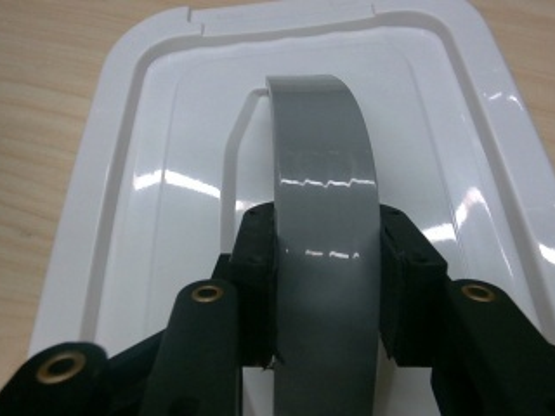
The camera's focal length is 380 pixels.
the spot at pixel <14, 293> distance from lens: 14.4 cm
the spot at pixel <30, 390> / the spot at pixel <330, 245> distance: 5.7 cm
true distance the spot at pixel <254, 97> to the spot at pixel <25, 300>: 12.3 cm
Distance (the spot at pixel <198, 97>, the spot at pixel <91, 18>): 8.8 cm
